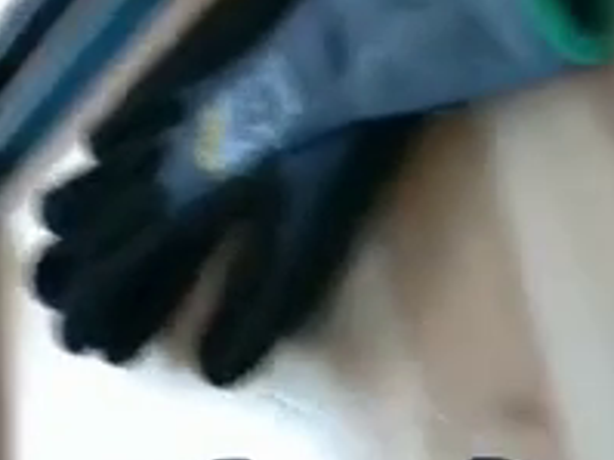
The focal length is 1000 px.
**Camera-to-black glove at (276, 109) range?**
31 centimetres or so.

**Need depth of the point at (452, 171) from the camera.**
I'd estimate 29 centimetres.

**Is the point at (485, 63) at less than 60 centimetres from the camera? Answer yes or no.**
Yes

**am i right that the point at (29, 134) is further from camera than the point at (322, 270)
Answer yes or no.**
Yes

